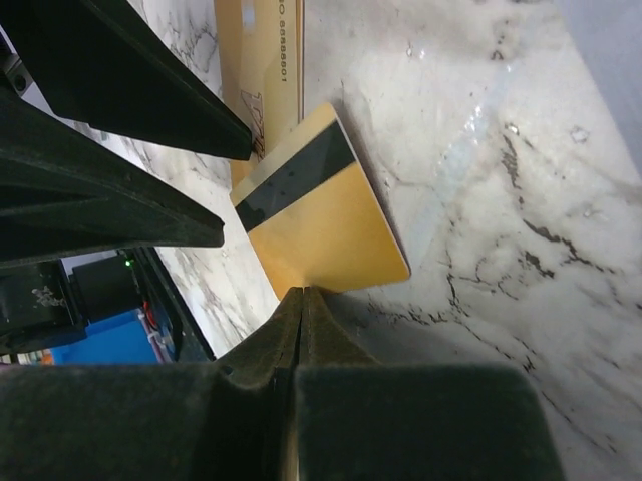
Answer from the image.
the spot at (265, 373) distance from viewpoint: 7.0 cm
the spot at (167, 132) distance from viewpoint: 14.6 cm
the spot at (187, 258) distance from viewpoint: 28.7 cm
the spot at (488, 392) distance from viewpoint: 3.2 cm
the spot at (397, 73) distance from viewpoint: 9.3 cm
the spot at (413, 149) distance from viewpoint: 9.5 cm
